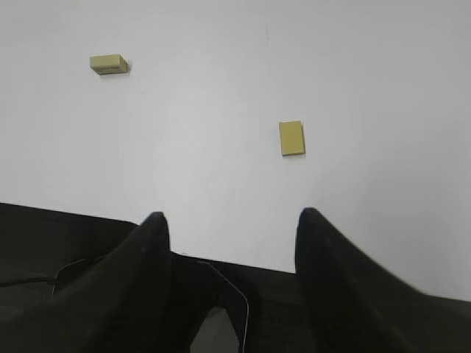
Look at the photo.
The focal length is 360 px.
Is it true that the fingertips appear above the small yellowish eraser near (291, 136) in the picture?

Nope.

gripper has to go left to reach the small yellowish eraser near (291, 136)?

nope

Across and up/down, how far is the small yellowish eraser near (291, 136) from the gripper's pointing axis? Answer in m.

The gripper should go 0.059 m to the right and 0.046 m down.

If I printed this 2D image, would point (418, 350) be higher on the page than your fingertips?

Nope.

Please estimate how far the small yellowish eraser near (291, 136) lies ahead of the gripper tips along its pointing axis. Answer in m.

Close to 0.221 m.

